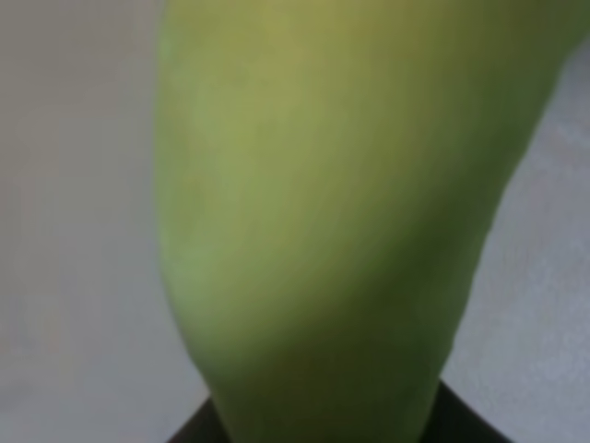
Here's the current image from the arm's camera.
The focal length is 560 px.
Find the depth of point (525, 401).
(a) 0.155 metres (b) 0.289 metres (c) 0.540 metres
(b) 0.289 metres
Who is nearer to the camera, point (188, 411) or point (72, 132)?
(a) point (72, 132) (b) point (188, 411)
(a) point (72, 132)
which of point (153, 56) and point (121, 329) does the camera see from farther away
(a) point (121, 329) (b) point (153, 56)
(a) point (121, 329)
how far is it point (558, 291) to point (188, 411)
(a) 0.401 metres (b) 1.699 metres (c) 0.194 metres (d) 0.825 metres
(c) 0.194 metres
